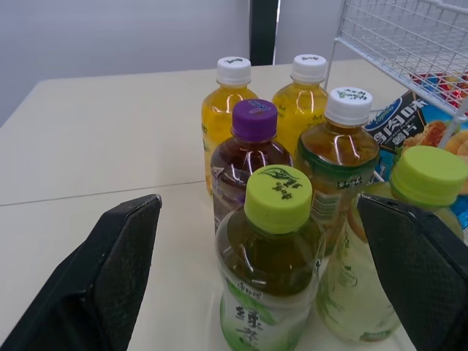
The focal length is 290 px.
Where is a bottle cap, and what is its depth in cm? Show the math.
Position in the image: (278, 195)
Edges: (274, 233), (281, 165)
Span in the image = √((281 - 274)² + (233 - 165)²) = 68 px
Physical span ≈ 3.2 cm
Distance from the camera = focal length × physical span / span in the image = 290 × 3.2 / 68 = 13.6 cm
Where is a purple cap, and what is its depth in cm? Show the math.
Position in the image: (254, 115)
Edges: (232, 120), (276, 120)
Span in the image = 276 - 232 = 44 px
Physical span ≈ 2.8 cm
Distance from the camera = focal length × physical span / span in the image = 290 × 2.8 / 44 = 18.5 cm
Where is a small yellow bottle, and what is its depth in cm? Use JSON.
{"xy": [300, 102], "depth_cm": 26.3}
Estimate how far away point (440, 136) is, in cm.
26.3
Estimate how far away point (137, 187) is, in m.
0.35
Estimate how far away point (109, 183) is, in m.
0.36
